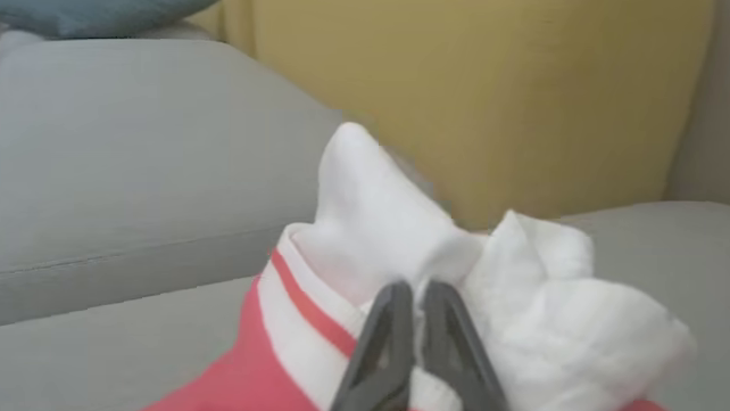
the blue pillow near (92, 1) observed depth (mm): 1516
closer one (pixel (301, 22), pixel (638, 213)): pixel (638, 213)
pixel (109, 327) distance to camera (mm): 367
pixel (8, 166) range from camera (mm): 663
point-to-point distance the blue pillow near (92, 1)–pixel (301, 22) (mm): 645
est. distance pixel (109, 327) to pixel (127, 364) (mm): 49
